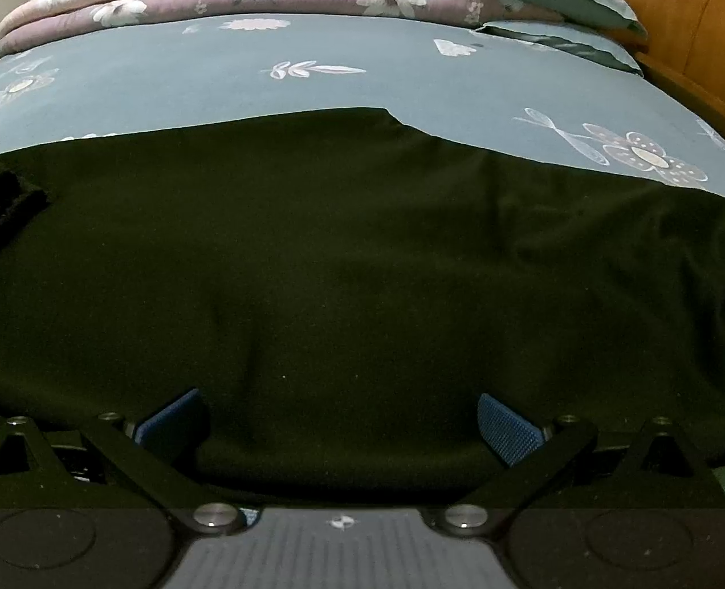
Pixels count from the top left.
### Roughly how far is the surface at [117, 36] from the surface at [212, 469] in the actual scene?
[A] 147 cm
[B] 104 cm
[B] 104 cm

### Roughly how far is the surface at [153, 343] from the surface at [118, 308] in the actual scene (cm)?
3 cm

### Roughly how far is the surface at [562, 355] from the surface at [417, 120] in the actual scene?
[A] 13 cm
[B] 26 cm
[B] 26 cm

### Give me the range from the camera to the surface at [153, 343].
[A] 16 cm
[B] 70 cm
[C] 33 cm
[A] 16 cm

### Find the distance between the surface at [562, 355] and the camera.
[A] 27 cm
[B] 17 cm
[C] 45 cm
[B] 17 cm

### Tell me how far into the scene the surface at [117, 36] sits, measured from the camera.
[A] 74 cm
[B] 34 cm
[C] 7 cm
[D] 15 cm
[A] 74 cm

